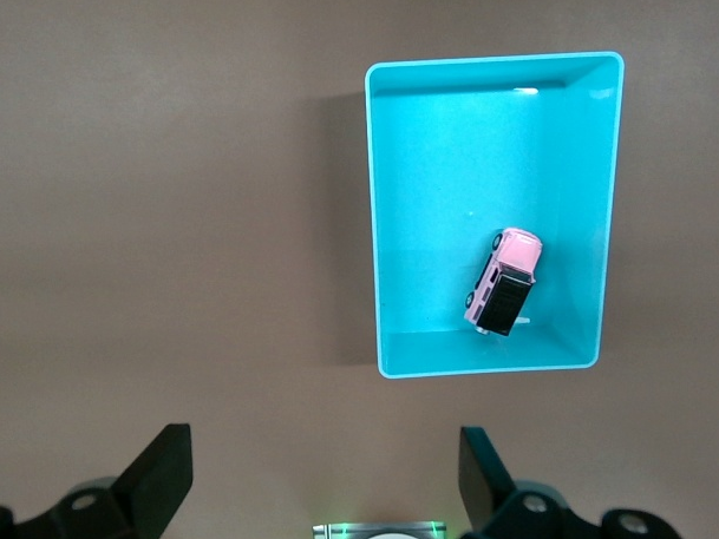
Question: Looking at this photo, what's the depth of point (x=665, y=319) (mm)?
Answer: 571 mm

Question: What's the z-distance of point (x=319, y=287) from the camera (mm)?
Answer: 559 mm

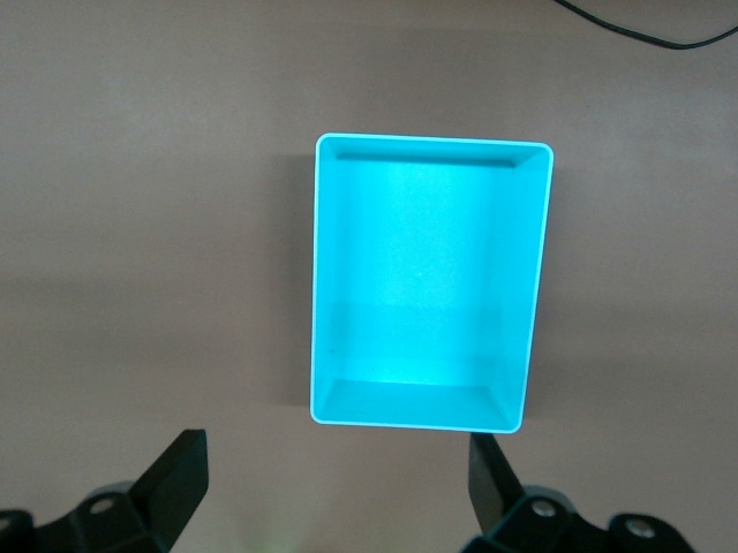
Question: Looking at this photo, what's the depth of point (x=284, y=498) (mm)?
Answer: 619 mm

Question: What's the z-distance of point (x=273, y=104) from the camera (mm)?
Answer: 533 mm

